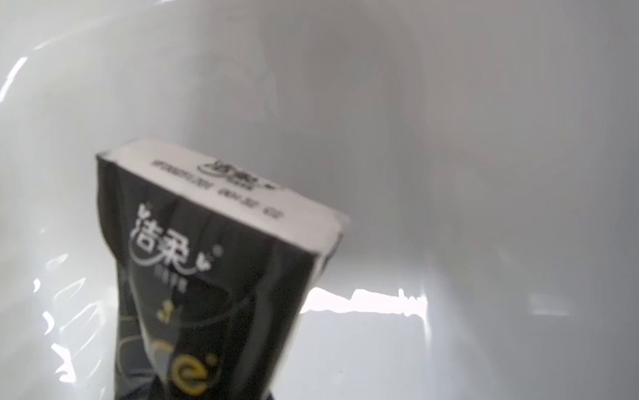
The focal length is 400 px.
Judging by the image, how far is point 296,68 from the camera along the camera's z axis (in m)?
0.107

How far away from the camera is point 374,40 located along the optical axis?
0.106 metres

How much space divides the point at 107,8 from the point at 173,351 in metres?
0.087

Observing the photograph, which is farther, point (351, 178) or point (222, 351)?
point (351, 178)

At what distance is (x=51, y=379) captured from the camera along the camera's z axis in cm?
13.5

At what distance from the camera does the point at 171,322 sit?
7.4cm

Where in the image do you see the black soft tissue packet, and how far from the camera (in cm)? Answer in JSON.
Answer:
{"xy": [213, 303], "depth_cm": 7.1}

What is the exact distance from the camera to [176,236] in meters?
0.069

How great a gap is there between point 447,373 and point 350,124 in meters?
0.073

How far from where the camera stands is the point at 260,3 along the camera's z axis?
10.2 cm

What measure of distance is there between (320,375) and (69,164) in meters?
0.101

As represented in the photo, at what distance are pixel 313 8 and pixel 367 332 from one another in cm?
8.7

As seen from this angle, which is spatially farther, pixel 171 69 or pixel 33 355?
pixel 33 355

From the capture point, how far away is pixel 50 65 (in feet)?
0.340

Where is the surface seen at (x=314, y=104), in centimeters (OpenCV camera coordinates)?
(-0.2, -2.4, 11.0)

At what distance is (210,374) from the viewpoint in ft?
0.247

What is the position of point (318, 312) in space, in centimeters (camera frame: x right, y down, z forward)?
(-0.2, 3.1, 13.0)

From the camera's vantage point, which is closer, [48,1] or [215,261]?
[215,261]
